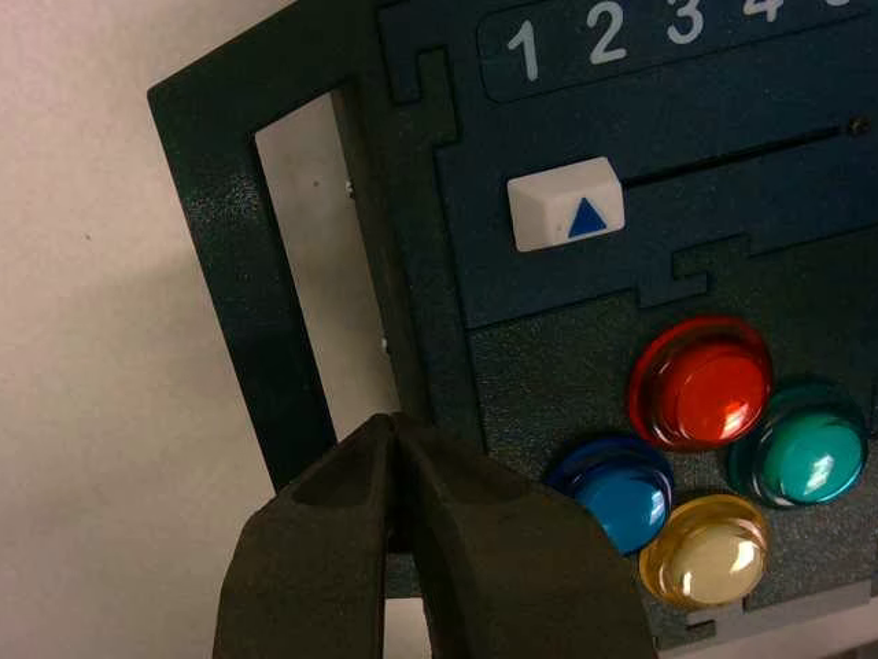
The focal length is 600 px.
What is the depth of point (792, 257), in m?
0.124
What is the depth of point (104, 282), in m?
0.202
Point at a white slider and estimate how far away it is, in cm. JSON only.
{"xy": [564, 205], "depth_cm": 10.6}
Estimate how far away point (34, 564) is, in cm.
23.1
